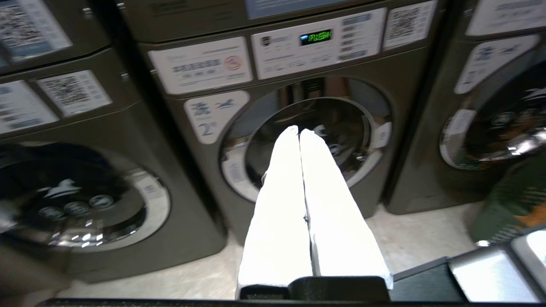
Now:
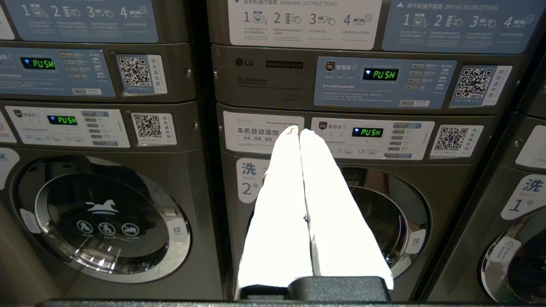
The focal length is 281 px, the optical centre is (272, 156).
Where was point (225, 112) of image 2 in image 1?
[151, 53]
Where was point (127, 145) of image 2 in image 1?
[52, 119]
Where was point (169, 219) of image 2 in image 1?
[138, 180]
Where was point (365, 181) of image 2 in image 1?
[325, 90]
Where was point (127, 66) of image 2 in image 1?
[1, 21]
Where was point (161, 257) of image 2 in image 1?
[144, 216]
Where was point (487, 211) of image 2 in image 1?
[444, 88]
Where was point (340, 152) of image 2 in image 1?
[291, 66]
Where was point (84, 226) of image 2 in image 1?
[49, 212]
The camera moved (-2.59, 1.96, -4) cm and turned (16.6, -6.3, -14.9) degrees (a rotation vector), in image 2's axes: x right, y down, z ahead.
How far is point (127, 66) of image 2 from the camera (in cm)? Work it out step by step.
Same point in image 1: (1, 21)
Lens distortion: small
Corrected for the turn = (1, 21) rotated by (-16.6, 6.3, 14.9) degrees = (104, 69)
Disparity in x = 104 − 127 = -23 px
Pixels from centre = 104 − 272 = -168 px
Depth = (focal length × move right − pixels from centre × move ahead) ÷ disparity = (281 × (-2.59) − (-168) × (-4)) ÷ (-23) = (-727.79 − 672) ÷ (-23) = -1399.79 ÷ (-23) = 60.9 cm
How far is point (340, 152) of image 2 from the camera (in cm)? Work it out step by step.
Same point in image 1: (291, 66)
Lens distortion: small
Corrected for the turn = (291, 66) rotated by (-16.6, 6.3, 14.9) degrees = (332, 160)
Disparity in x = 332 − 340 = -8 px, too small to triangulate
Estimated depth ≈ 68.2 cm
